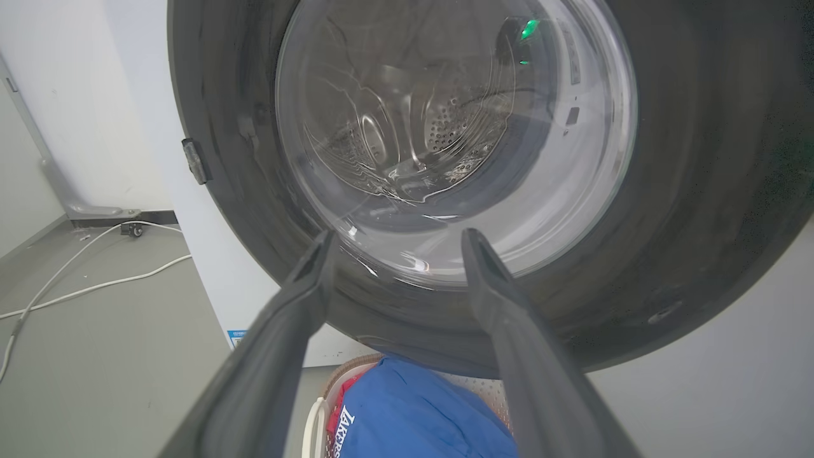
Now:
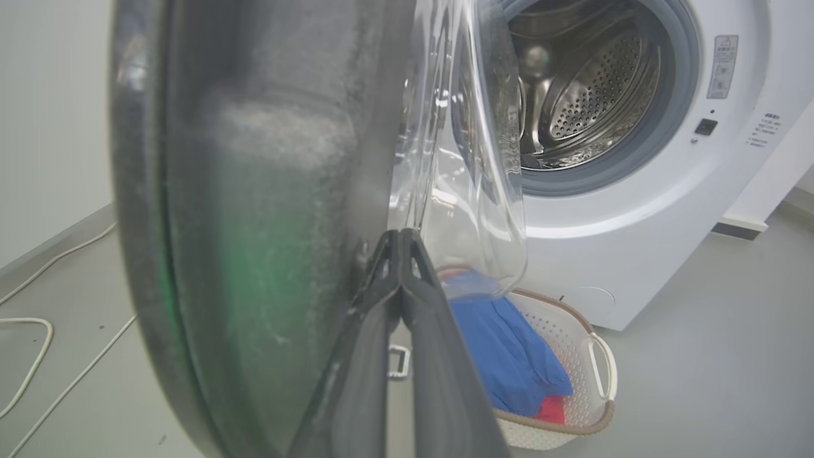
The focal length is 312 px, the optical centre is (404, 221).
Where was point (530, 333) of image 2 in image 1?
[458, 405]
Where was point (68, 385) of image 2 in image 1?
out of view
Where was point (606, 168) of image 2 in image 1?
[488, 183]
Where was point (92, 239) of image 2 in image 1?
out of view
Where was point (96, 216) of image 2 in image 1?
out of view
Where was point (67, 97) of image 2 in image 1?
out of view
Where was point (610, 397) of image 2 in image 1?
out of view
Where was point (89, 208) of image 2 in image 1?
out of view
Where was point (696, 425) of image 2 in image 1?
[652, 425]
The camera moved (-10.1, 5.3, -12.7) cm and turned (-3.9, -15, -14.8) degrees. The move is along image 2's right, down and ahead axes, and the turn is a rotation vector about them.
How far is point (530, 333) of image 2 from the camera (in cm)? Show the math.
In image 1: (458, 405)
Lens distortion: small
Without the rotation = (458, 405) rotated by (3.9, 15, 14.8) degrees = (494, 406)
Disparity in y = 406 - 333 = 73 px
Pixels from centre = 406 - 221 = 185 px
Depth = (focal length * move down - pixels from centre * move ahead) / disparity = (312 * 5.3 - 185 * (-12.7)) / 73 = (1653.6 - (-2349.5)) / 73 = 4003.1 / 73 = 54.8 cm
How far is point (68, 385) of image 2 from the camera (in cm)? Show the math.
In image 1: out of view, so can't triangulate
Depth ~ 53.2 cm
